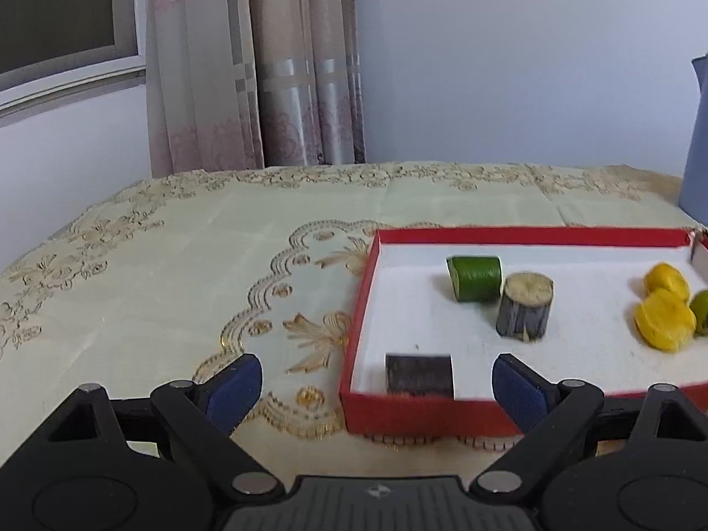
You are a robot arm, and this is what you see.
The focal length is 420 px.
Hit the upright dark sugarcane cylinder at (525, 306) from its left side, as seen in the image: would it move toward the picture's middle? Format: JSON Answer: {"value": "no"}
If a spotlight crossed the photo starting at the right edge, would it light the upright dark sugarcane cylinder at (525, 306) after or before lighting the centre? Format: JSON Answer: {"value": "before"}
